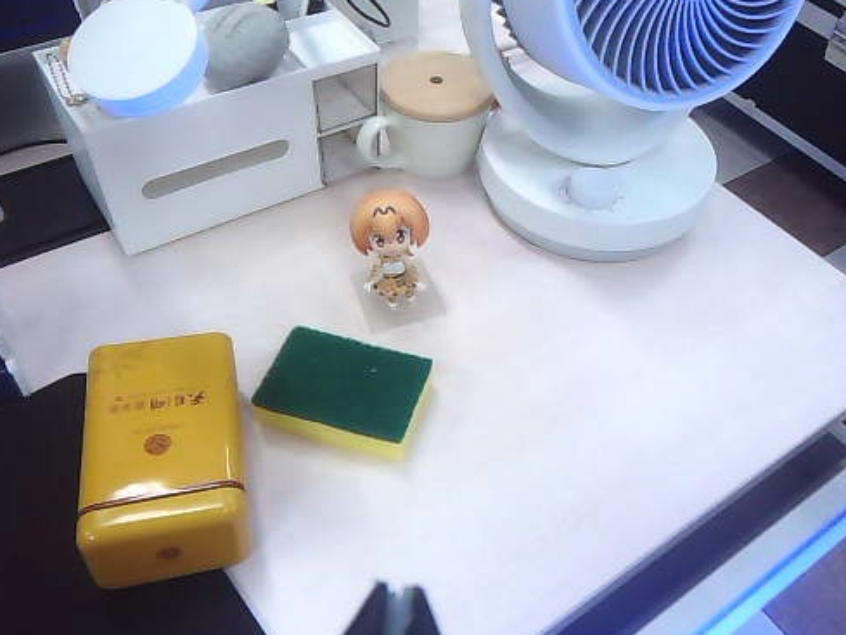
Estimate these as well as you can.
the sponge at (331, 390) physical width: 2.8 in
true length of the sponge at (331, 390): 4.1 in
